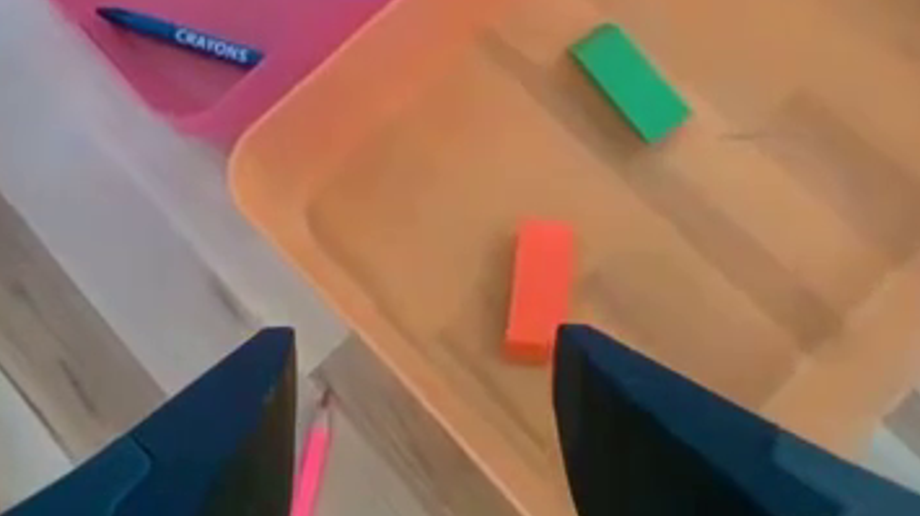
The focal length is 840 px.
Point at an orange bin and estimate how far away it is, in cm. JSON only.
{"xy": [861, 268], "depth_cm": 29.7}
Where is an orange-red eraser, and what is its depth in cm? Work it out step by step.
Pixel: (540, 286)
Edge pixels: (533, 365), (547, 220)
Size in the image = √((547 − 533)² + (365 − 220)²) = 146 px
Physical size ≈ 5.2 cm
Depth = focal length × physical size ÷ size in the image = 840 × 5.2 ÷ 146 = 29.9 cm
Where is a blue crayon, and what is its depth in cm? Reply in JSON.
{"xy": [177, 37], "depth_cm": 34.2}
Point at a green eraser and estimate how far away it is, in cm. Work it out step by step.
Pixel: (628, 84)
Edge pixels: (588, 35), (672, 131)
Size in the image = √((672 − 588)² + (131 − 35)²) = 128 px
Physical size ≈ 4.8 cm
Depth = focal length × physical size ÷ size in the image = 840 × 4.8 ÷ 128 = 31.5 cm
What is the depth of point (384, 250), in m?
0.32
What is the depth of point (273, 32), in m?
0.34
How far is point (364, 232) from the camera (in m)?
0.32
